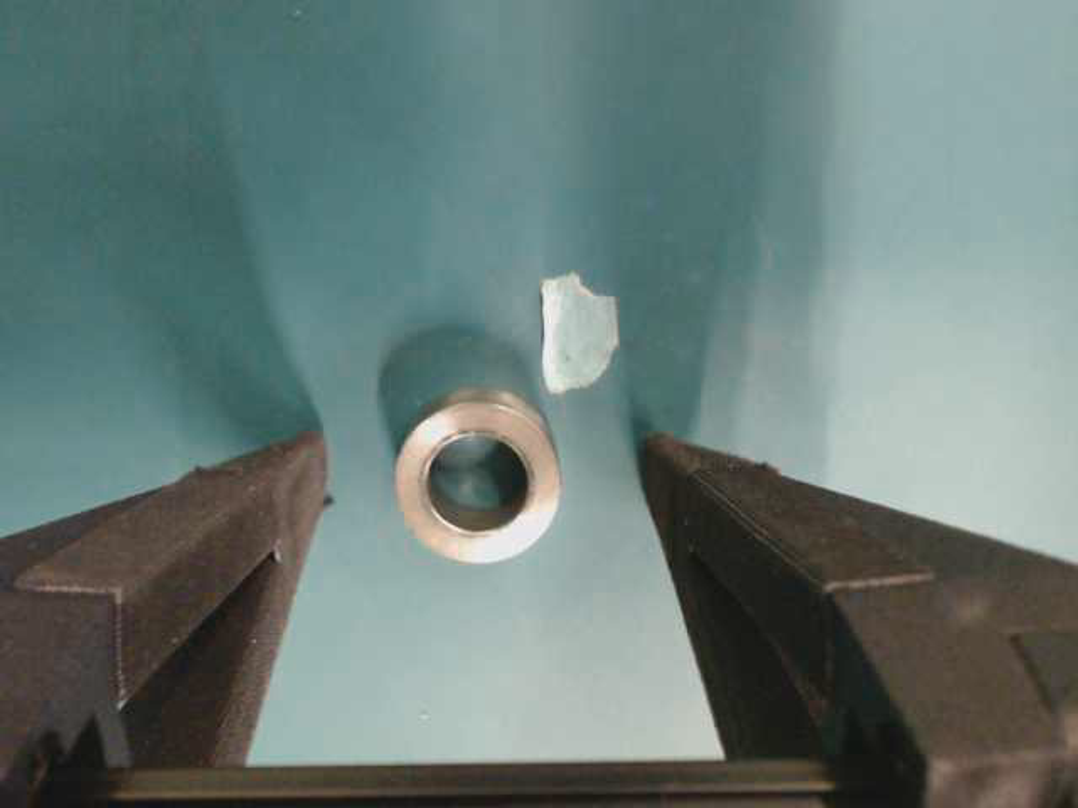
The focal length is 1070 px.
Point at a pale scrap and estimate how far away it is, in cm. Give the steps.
Location: (576, 330)
Opposite edges: (578, 274), (581, 387)
Apparent span = √((581 - 578)² + (387 - 274)²) = 113 px
True span ≈ 1.8 cm
Distance = focal length × true span / apparent span = 1070 × 1.8 / 113 = 17.0 cm
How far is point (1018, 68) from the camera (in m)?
0.157
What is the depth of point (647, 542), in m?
0.174
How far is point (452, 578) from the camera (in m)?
0.175
